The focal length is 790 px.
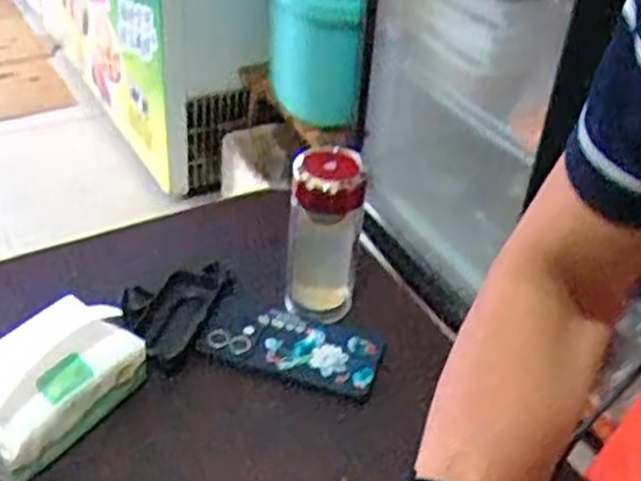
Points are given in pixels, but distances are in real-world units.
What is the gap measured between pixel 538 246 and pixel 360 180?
0.282 meters

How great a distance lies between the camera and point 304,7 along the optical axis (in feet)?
6.629

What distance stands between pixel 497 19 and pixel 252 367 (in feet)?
2.786

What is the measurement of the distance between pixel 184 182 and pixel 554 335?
74.38 inches

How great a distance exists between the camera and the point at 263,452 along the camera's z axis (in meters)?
0.644

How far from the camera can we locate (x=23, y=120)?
2410mm

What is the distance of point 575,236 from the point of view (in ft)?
1.411

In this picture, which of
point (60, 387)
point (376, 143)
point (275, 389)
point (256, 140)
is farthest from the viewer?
point (256, 140)

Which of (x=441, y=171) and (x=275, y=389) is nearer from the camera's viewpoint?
(x=275, y=389)

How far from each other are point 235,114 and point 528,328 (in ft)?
6.063

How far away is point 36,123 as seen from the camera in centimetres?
248.5

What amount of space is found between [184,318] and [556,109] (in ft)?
2.265

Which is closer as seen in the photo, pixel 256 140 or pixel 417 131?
pixel 417 131

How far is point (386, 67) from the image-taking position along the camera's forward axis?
165.0cm

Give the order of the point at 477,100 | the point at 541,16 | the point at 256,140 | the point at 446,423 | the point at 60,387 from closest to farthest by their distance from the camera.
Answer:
1. the point at 446,423
2. the point at 60,387
3. the point at 541,16
4. the point at 477,100
5. the point at 256,140

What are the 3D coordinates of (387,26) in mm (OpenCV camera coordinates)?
(136, -436, 1605)

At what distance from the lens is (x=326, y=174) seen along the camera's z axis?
701 mm

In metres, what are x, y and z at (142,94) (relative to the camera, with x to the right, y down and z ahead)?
(-0.515, -0.421, 2.280)

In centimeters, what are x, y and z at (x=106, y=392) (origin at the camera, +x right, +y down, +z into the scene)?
(-17.4, 12.3, 64.2)

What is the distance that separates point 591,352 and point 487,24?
3.189 feet

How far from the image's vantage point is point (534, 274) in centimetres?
43.4

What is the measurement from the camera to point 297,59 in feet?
6.664

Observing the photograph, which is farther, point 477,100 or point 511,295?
point 477,100
